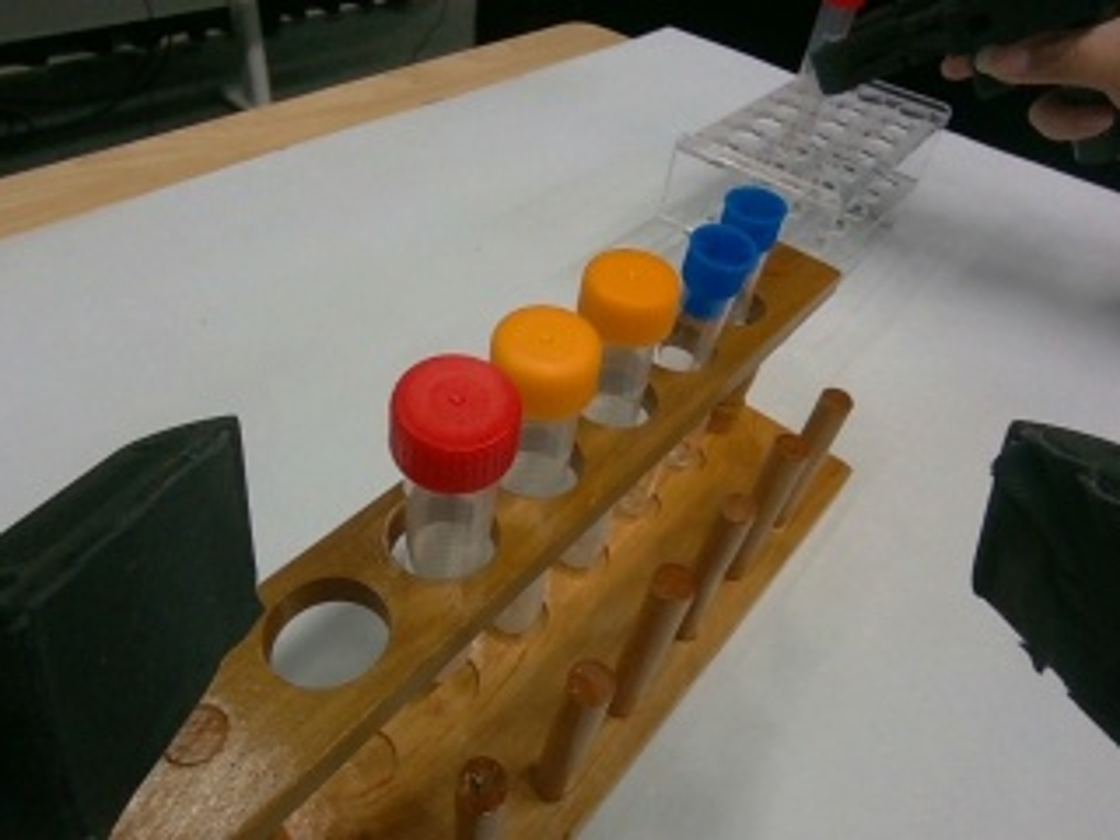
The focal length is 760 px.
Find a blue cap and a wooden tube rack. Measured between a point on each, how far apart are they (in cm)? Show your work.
Blue cap: at (719, 260), depth ~ 18.6 cm
Wooden tube rack: at (299, 761), depth ~ 12.3 cm
Gap in the image plane ~ 12.6 cm
Depth gap = 18.6 - 12.3 = 6.3 cm
Straight-line distance = sqrt(gap in the image plane**2 + depth gap**2) = sqrt(12.6**2 + 6.3**2) = 14.1 cm
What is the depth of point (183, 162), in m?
0.46
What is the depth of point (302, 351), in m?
0.32
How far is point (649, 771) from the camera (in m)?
0.21
